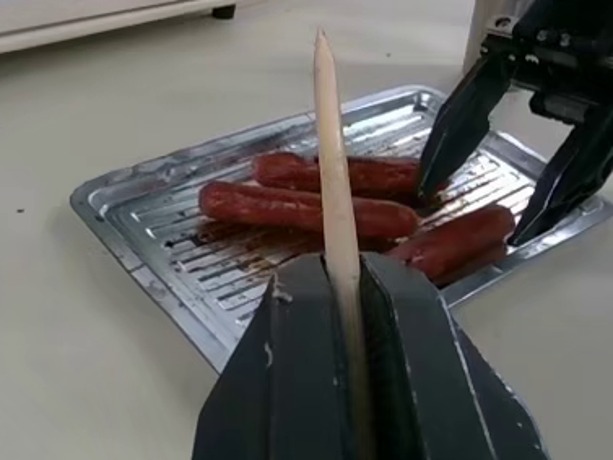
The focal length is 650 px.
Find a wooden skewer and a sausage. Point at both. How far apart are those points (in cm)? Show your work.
Wooden skewer: pixel (339, 251), depth ≈ 9.8 cm
Sausage: pixel (441, 251), depth ≈ 25.0 cm
Offset across the image ≈ 5.1 cm
Depth offset = 25.0 − 9.8 = 15.2 cm
Total distance = √(offset across the image² + depth offset²) = √(5.1² + 15.2²) = 16.0 cm
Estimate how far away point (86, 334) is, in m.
0.208
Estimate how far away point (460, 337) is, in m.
0.072
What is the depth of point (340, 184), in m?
0.118
